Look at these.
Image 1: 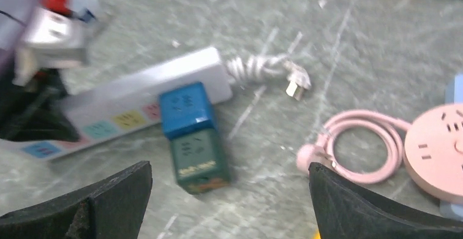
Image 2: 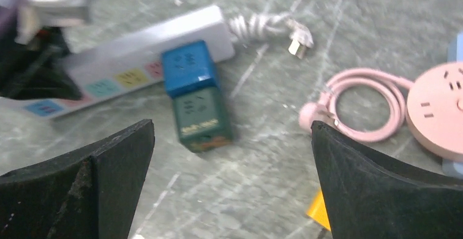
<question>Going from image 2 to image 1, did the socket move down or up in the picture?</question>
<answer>down</answer>
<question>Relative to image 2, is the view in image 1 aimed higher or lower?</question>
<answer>higher</answer>
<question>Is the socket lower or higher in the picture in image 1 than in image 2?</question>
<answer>lower</answer>
